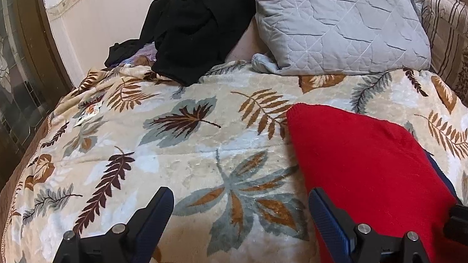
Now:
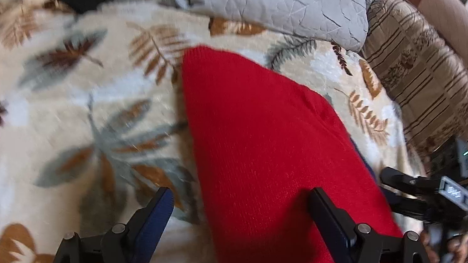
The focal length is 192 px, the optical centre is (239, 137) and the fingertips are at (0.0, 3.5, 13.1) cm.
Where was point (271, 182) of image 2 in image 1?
[356, 200]
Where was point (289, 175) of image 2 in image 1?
[369, 193]
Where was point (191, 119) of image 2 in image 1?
[300, 162]
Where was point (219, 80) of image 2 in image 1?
[318, 130]
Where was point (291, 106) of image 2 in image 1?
[373, 140]
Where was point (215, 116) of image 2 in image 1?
[319, 157]
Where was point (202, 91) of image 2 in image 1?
[307, 140]
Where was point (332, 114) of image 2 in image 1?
[410, 139]
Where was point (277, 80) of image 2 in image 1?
[361, 120]
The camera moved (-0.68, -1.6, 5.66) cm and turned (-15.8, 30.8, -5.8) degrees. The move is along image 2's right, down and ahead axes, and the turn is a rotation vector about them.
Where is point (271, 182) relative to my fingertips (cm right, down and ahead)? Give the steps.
In image 1: (356, 200)
Lens distortion: too large to triangulate
Estimated depth ~ 11.9 cm
Right of the camera = (x - centre x) * depth / focal length = (271 - 239) * 11.9 / 192 = 2.0 cm
Down from the camera = (y - centre y) * depth / focal length = (182 - 137) * 11.9 / 192 = 2.8 cm
From the fingertips = (right, down, depth) - fingertips = (2.0, 2.8, 11.9) - (0.0, 3.5, 13.1) = (2.0, -0.7, -1.2) cm
Between the fingers? maybe
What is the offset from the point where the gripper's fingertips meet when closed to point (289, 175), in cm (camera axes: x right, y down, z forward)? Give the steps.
In image 1: (369, 193)
Lens distortion: too large to triangulate
Estimated depth ~ 12.4 cm
Right of the camera = (x - centre x) * depth / focal length = (289 - 239) * 12.4 / 192 = 3.2 cm
Down from the camera = (y - centre y) * depth / focal length = (175 - 137) * 12.4 / 192 = 2.5 cm
From the fingertips = (right, down, depth) - fingertips = (3.2, 2.5, 12.4) - (0.0, 3.5, 13.1) = (3.2, -1.0, -0.7) cm
Between the fingers? maybe
